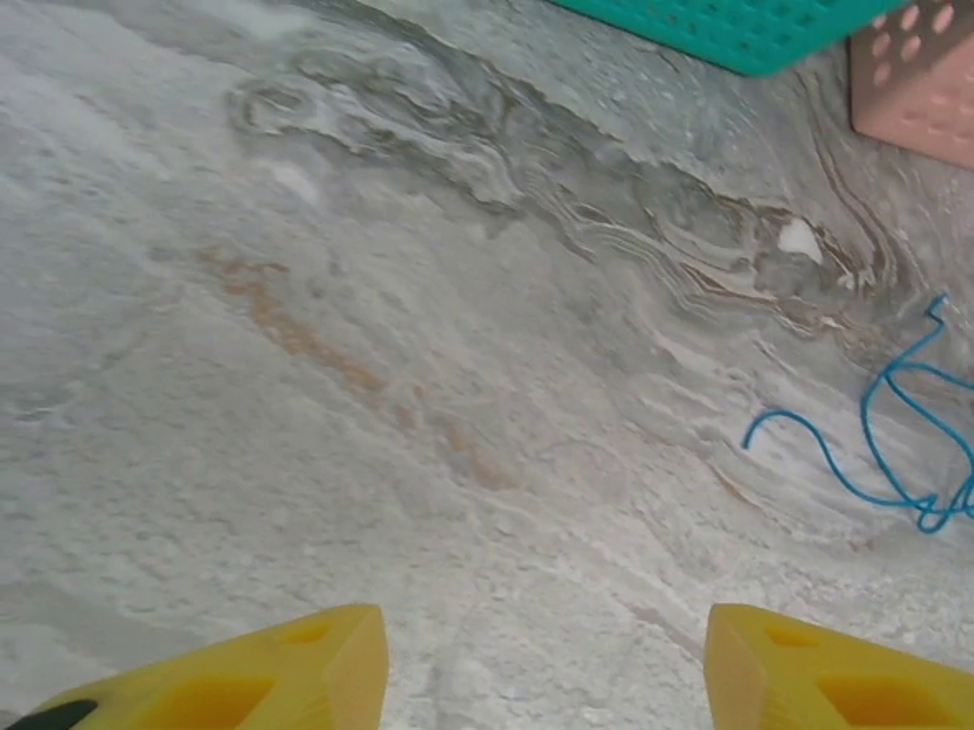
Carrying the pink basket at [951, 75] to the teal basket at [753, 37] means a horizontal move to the left in the frame.
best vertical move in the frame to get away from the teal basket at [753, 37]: down
